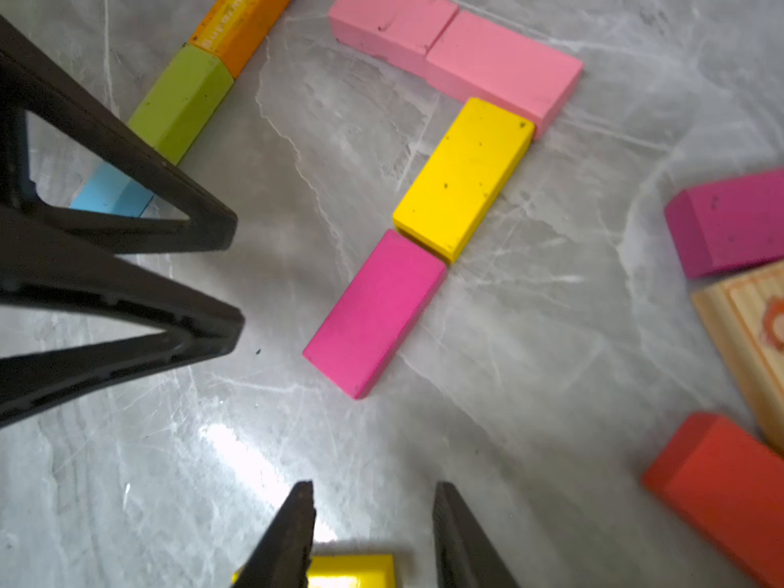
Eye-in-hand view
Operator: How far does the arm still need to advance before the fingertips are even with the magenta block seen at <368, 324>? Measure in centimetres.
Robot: Around 5.4 centimetres.
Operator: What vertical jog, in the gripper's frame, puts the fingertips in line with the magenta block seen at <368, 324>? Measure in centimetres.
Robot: Up: 2.2 centimetres.
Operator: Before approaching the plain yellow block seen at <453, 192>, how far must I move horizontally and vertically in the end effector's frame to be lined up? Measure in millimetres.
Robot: Right: 31 millimetres, up: 64 millimetres.
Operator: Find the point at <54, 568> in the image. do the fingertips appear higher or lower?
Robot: Higher.
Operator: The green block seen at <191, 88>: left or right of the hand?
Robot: Left.
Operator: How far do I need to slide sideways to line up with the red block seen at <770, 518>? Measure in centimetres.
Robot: Right: 11.1 centimetres.
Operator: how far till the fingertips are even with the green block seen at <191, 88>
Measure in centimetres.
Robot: Around 14.9 centimetres.
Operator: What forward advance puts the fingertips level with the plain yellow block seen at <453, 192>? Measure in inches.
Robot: Around 3.2 inches.
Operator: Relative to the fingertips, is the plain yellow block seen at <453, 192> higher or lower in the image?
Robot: Higher.
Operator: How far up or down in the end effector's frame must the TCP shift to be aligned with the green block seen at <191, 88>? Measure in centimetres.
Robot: Up: 10.3 centimetres.
